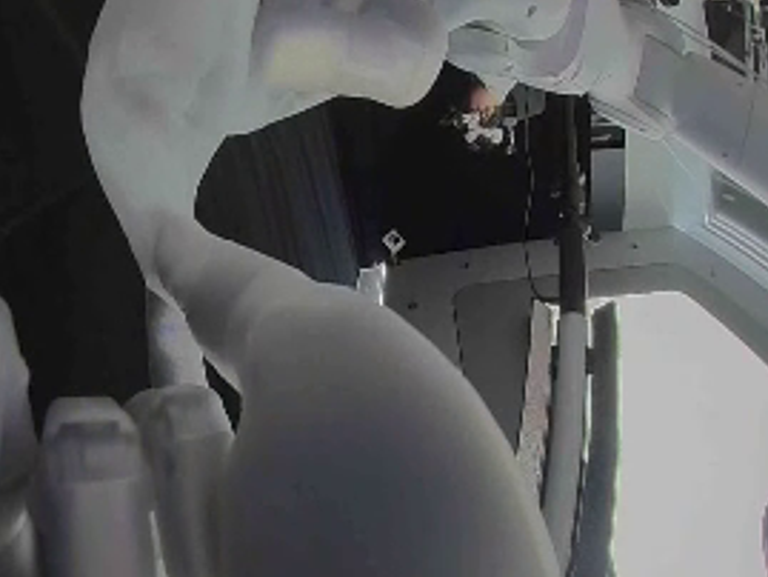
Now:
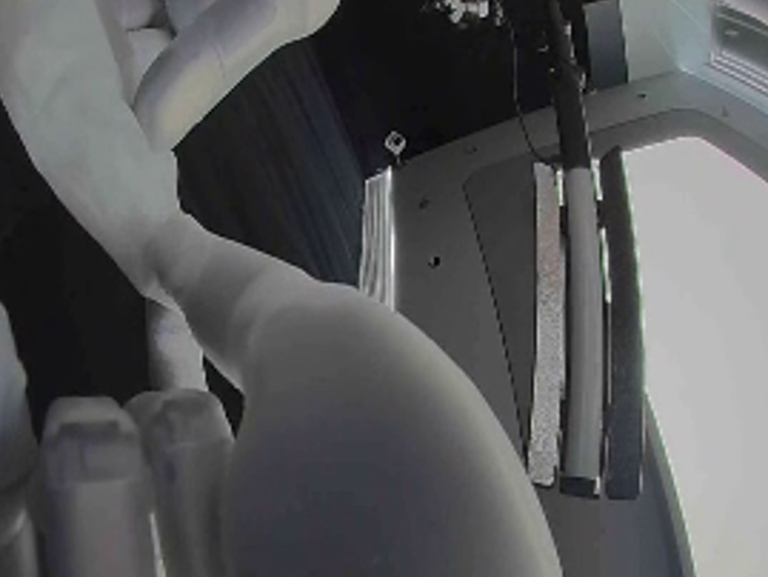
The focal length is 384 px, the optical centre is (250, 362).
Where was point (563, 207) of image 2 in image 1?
[555, 347]
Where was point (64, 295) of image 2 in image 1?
[57, 304]
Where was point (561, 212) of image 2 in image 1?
[552, 352]
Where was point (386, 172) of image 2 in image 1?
[381, 267]
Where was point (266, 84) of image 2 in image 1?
[285, 153]
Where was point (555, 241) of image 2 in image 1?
[543, 378]
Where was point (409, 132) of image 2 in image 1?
[409, 234]
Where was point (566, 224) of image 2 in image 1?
[556, 364]
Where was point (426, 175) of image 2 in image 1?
[419, 279]
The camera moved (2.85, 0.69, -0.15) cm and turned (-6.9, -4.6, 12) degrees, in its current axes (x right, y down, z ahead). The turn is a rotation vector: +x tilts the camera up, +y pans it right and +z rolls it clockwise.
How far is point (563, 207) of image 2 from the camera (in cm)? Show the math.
Same point in image 1: (555, 347)
Lens distortion: too large to triangulate
Depth by eye ≈ 41.2 cm
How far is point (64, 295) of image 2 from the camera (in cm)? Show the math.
Same point in image 1: (57, 304)
Lens distortion: too large to triangulate
Depth by eye ≈ 65.1 cm
